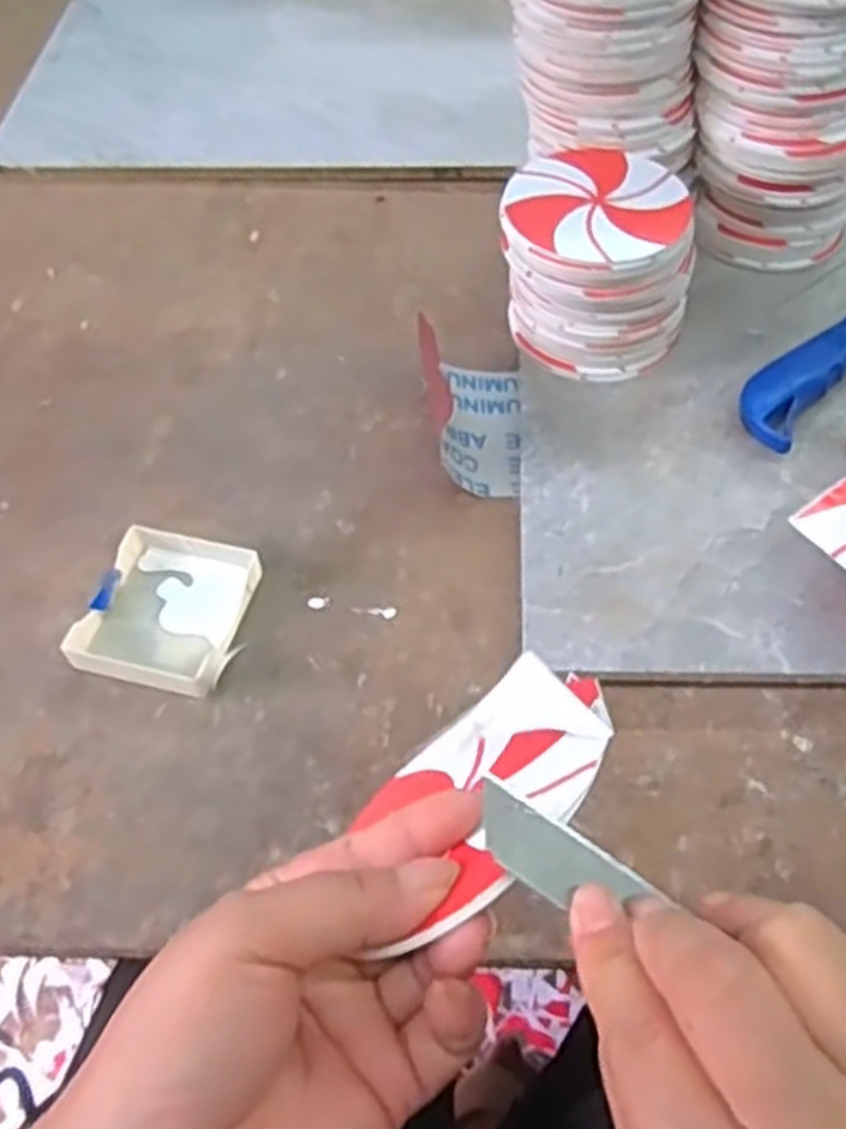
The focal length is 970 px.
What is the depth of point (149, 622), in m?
0.469
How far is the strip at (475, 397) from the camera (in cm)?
53.8
